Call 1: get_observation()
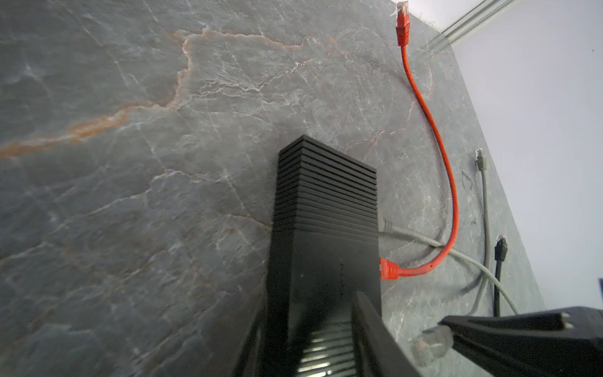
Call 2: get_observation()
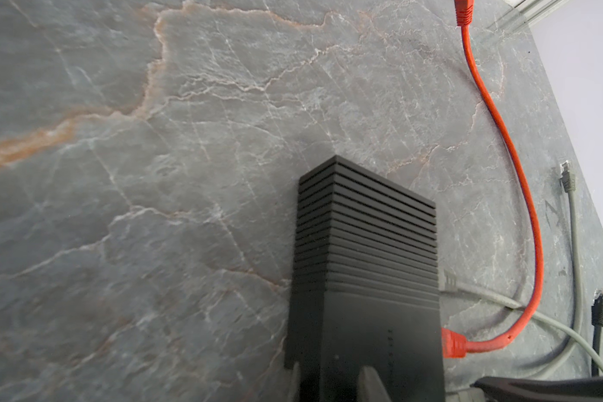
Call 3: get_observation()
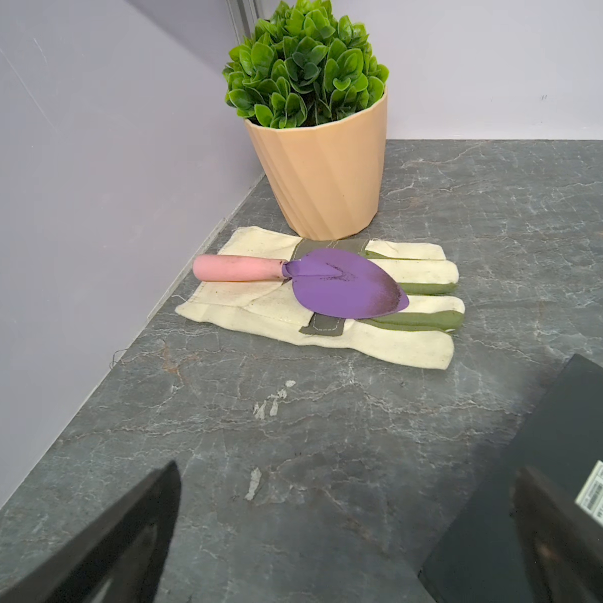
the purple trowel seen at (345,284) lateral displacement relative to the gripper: right by 1.0cm
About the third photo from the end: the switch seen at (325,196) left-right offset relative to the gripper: right by 1.3cm
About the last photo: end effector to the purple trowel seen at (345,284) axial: 20.2cm
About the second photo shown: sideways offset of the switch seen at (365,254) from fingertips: right by 1.8cm
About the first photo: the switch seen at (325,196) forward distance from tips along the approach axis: 4.2cm
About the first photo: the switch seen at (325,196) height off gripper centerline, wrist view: up by 3.0cm
